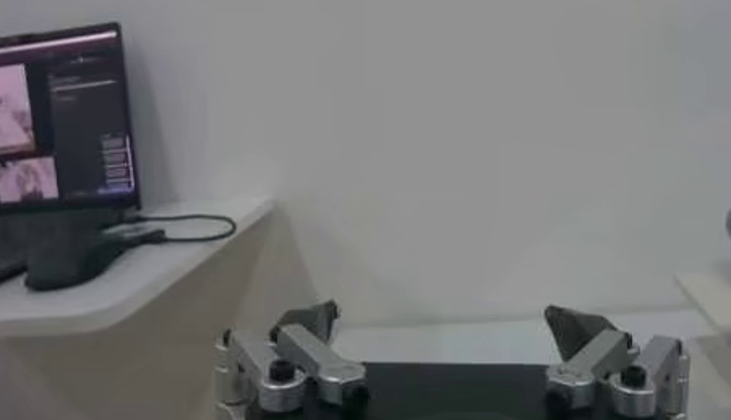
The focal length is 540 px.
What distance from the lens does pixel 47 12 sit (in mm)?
770

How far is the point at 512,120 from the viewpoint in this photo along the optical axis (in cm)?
66.5

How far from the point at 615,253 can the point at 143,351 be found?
725 mm

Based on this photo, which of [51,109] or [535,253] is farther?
[51,109]

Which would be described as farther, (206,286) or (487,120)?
(206,286)

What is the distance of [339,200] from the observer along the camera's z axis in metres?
0.74

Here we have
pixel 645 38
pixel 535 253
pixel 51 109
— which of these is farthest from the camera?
pixel 51 109

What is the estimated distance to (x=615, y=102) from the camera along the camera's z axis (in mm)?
633

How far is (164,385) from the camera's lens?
895 mm

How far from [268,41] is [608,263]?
538 mm

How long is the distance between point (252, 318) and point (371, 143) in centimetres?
32.5

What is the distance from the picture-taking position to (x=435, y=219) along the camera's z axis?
0.72 meters

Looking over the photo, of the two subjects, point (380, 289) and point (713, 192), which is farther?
point (380, 289)

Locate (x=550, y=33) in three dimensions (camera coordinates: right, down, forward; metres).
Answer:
(0.229, -0.218, 0.630)

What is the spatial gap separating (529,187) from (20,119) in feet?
2.28

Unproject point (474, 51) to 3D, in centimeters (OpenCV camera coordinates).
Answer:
(13.8, -20.0, 65.5)

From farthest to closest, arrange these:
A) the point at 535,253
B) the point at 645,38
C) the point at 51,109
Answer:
the point at 51,109 → the point at 535,253 → the point at 645,38

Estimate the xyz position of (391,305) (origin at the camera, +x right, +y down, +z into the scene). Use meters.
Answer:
(0.039, 0.135, 0.766)

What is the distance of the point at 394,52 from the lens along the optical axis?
677mm

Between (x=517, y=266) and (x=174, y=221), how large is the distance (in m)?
0.44

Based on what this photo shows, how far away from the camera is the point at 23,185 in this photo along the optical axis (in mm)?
782

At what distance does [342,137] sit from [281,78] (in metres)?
0.11

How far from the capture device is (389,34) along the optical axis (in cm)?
67.3
